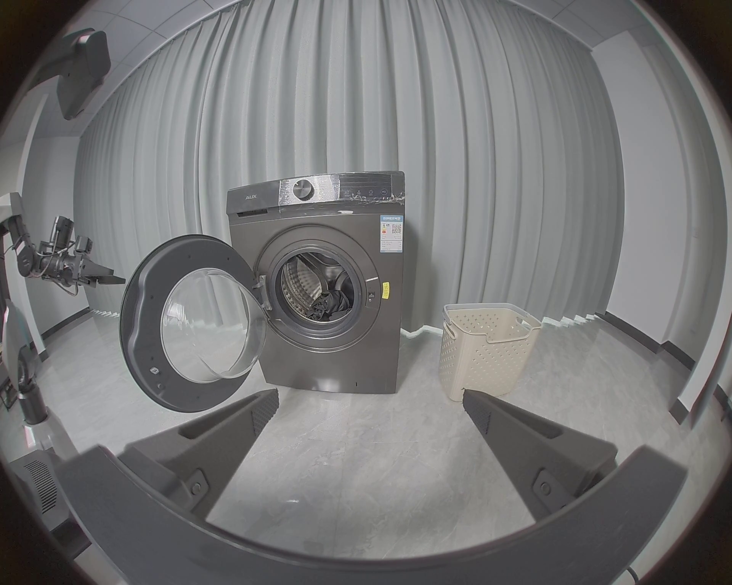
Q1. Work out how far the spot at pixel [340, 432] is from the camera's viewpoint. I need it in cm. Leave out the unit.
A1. 62.3

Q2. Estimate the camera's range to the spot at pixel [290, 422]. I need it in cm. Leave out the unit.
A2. 65.3

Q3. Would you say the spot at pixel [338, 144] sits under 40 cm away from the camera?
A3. No.

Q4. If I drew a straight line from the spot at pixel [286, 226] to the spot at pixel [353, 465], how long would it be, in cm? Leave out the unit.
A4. 78.8

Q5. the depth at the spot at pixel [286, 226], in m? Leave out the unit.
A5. 0.576

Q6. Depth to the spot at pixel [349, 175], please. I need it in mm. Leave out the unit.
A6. 522

